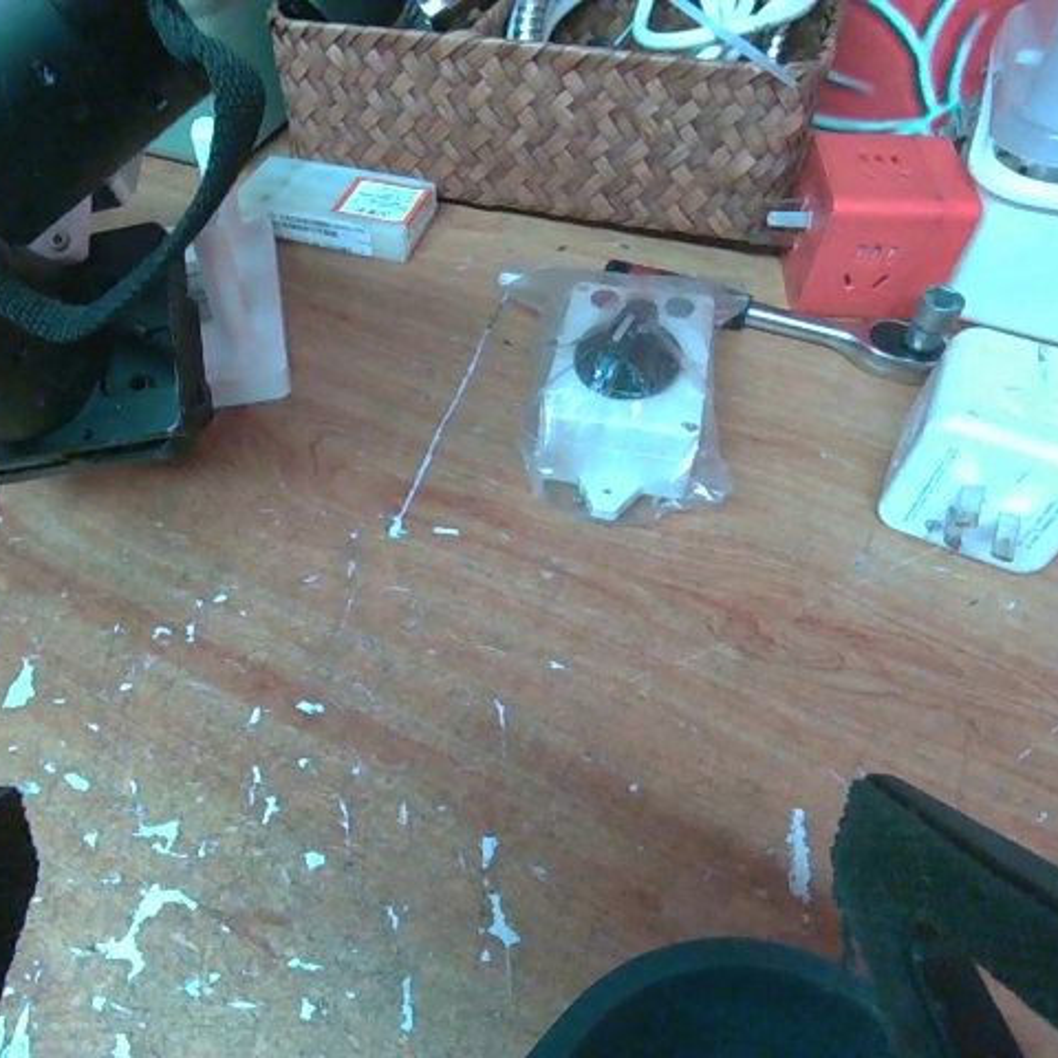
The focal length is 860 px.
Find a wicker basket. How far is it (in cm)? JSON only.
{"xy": [620, 137], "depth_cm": 38.9}
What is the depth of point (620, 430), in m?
0.301
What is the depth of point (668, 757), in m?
0.268
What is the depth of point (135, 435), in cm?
25.4
